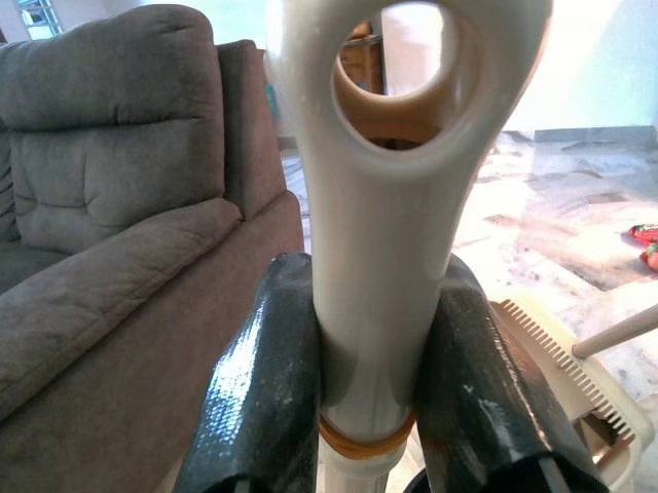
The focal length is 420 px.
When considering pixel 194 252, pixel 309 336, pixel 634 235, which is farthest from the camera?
pixel 634 235

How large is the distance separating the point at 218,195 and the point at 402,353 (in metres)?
0.906

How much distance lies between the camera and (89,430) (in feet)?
2.141

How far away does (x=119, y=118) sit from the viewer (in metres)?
0.887

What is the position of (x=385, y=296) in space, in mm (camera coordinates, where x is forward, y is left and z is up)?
(62, -8, -8)

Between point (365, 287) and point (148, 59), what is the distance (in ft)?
3.038

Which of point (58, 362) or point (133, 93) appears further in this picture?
point (133, 93)

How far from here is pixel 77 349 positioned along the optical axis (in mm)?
623

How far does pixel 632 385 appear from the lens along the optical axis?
95.2 cm

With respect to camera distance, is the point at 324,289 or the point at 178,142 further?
the point at 178,142

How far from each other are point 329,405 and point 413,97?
58 millimetres

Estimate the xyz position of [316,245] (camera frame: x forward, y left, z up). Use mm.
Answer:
(65, 2, 0)

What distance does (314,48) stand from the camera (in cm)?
6.0

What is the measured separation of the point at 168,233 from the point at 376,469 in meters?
0.794

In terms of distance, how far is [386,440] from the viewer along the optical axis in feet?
0.286

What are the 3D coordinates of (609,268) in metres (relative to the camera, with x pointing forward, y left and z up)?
(1.340, -0.889, -0.081)

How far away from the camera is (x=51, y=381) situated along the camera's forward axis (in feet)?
1.949

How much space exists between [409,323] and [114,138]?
99.6cm

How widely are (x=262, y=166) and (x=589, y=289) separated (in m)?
1.037

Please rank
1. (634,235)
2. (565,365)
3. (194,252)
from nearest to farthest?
1. (565,365)
2. (194,252)
3. (634,235)

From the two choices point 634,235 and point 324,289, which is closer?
point 324,289

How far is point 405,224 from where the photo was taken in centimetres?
5.7

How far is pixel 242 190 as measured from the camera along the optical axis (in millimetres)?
962
